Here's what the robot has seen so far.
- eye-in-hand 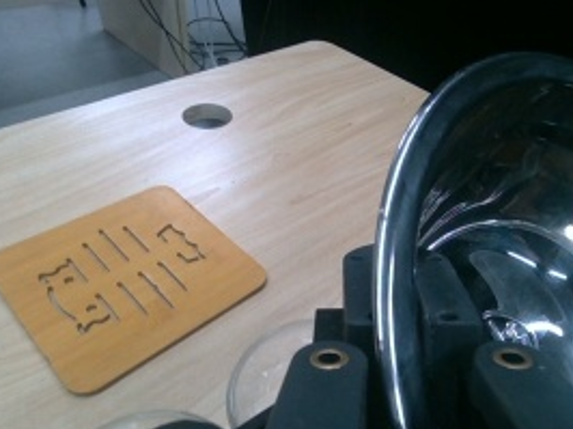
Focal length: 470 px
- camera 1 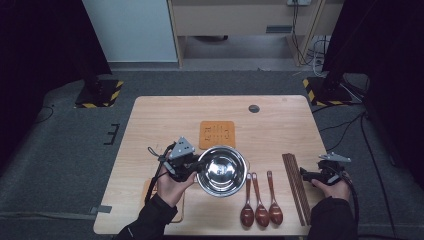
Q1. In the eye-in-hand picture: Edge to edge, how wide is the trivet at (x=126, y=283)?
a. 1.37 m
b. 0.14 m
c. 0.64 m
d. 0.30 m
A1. b

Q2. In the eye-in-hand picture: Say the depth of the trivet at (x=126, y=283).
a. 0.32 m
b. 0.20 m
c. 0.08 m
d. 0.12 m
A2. a

